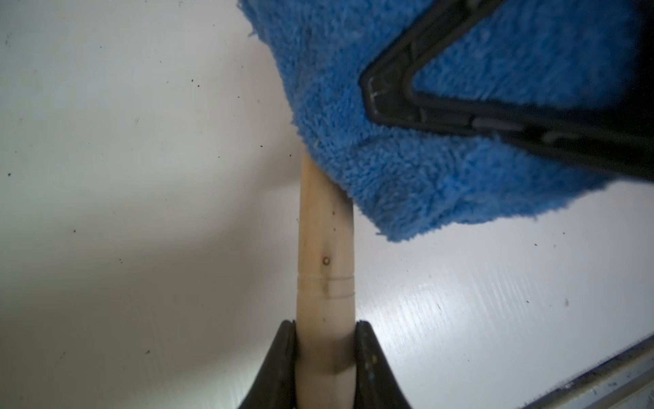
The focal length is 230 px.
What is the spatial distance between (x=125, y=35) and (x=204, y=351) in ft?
0.81

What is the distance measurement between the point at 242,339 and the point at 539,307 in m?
0.23

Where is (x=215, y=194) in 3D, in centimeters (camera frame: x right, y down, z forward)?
(-8.6, -0.6, 17.7)

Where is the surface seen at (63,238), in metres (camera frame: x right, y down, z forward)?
(-0.189, 0.023, 0.163)

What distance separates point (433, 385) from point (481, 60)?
0.652ft

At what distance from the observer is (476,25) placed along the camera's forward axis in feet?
0.20

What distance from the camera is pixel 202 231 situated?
0.564 ft

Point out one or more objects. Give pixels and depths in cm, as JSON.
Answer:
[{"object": "small sickle", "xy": [325, 247], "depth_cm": 7.8}, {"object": "blue rag", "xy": [446, 174], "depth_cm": 7.3}]

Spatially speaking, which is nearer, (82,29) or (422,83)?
(422,83)

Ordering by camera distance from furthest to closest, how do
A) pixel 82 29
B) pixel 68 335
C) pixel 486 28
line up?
pixel 82 29
pixel 68 335
pixel 486 28

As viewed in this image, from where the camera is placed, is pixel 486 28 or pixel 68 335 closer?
pixel 486 28

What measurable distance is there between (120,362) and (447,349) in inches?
9.18

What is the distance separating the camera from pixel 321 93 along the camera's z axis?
0.07m

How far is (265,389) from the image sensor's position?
0.06 metres

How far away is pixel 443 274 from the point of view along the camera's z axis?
183mm

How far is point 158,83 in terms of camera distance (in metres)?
0.19

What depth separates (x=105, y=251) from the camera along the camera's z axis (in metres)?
0.16

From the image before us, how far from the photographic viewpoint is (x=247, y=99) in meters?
0.19
